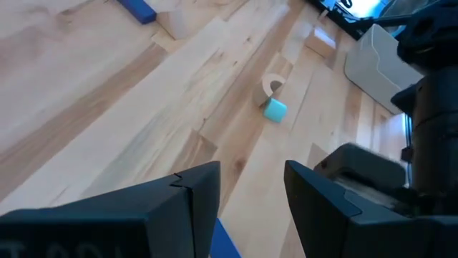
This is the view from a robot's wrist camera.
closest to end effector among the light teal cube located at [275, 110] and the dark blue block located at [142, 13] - the light teal cube
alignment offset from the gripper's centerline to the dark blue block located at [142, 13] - 5.6 inches left and 4.0 inches up
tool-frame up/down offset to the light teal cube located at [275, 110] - 1.5 inches down
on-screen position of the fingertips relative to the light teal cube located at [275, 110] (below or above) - below
